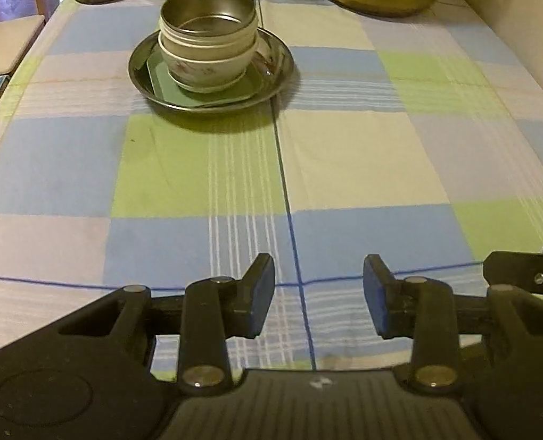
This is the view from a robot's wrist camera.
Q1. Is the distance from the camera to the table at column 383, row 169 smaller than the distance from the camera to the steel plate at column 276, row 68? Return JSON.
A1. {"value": true}

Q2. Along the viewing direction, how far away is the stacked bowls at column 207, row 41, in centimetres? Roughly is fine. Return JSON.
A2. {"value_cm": 39}

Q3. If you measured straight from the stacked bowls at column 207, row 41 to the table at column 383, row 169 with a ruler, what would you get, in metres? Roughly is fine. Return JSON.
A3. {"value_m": 0.24}

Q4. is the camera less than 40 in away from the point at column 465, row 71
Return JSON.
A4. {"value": true}

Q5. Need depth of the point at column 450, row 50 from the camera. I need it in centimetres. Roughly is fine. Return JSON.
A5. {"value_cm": 57}

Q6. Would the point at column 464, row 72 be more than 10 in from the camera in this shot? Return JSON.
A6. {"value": true}

